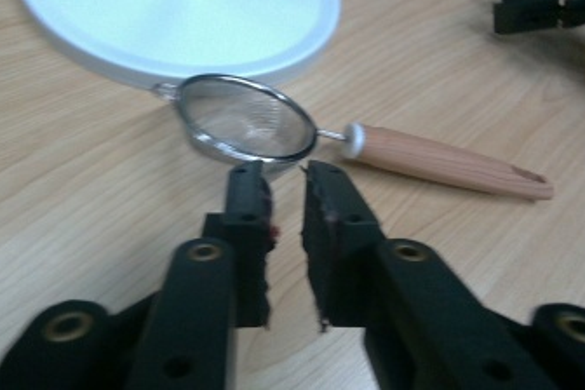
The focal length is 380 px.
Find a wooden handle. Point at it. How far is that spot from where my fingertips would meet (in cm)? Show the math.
Where the fingertips would meet: pixel (282, 188), depth ≈ 11.2 cm
Wooden handle: pixel (399, 152), depth ≈ 18.7 cm
Forward = object depth - fingertip depth = 18.7 - 11.2 = 7.5 cm
Right of the fingertips ≈ 6.5 cm
Down from the fingertips ≈ -1.6 cm
Distance = sqrt(forward^2 + right^2 + down^2) = sqrt(7.5^2 + 6.5^2 + (-1.6)^2) = 10.1 cm
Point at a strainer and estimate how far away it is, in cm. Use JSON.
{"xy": [248, 124], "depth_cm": 20.4}
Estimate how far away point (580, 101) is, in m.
0.277
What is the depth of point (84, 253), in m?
0.156
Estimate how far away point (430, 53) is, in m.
0.275
